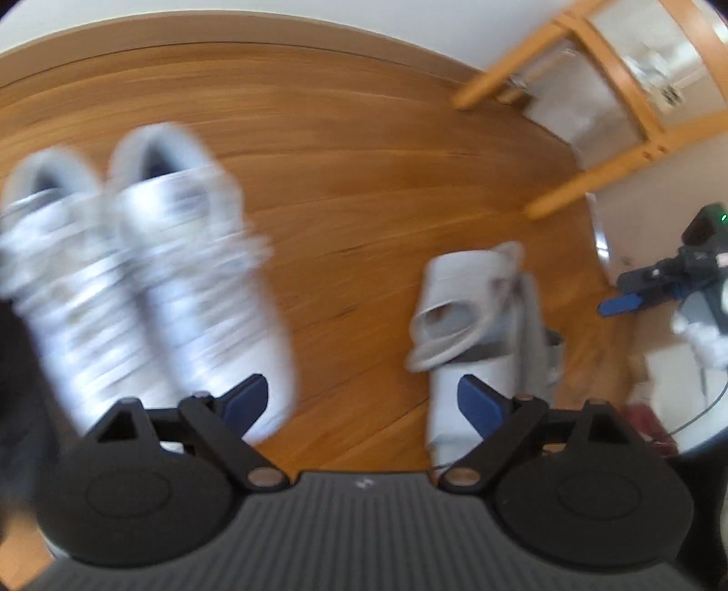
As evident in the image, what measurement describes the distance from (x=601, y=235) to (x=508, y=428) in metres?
1.282

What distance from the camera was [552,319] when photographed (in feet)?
2.006

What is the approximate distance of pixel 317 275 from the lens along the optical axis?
1.133 feet

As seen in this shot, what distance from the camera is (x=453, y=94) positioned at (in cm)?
69.2

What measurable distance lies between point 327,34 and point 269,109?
0.218 metres

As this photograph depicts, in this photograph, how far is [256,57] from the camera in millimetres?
390

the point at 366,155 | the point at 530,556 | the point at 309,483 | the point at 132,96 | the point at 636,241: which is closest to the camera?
the point at 530,556

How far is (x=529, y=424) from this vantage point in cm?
7.9

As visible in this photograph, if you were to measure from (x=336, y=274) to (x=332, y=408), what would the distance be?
140 mm

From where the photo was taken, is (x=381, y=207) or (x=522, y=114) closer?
(x=381, y=207)

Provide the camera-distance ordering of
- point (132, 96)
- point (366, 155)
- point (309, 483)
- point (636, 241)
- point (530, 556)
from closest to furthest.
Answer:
1. point (530, 556)
2. point (309, 483)
3. point (132, 96)
4. point (366, 155)
5. point (636, 241)

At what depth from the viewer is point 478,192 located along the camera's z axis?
0.584m

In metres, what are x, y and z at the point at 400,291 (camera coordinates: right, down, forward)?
(0.041, -0.010, 0.400)

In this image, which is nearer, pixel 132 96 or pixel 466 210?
pixel 132 96

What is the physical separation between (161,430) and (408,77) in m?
0.744

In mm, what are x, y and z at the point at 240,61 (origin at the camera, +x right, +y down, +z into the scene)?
(-182, -344, 372)

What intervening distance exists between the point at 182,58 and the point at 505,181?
66.2 cm

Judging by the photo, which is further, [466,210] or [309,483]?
[466,210]

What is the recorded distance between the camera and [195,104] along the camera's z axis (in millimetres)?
317

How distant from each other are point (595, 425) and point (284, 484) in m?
0.084

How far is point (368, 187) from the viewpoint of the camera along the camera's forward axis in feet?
1.396

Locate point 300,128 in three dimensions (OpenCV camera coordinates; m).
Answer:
(-0.086, -0.221, 0.392)

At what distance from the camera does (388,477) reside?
61 mm
